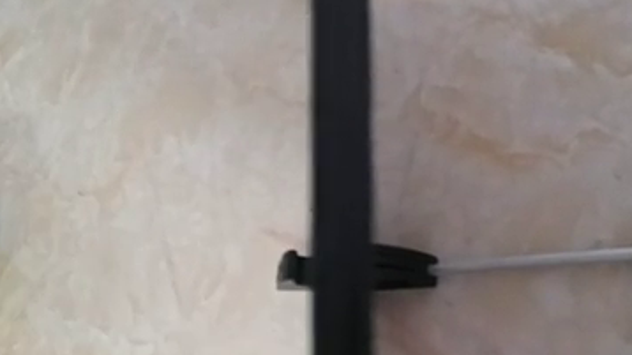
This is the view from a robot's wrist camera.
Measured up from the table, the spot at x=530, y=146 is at 0 millimeters.
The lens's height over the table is 313 millimeters.
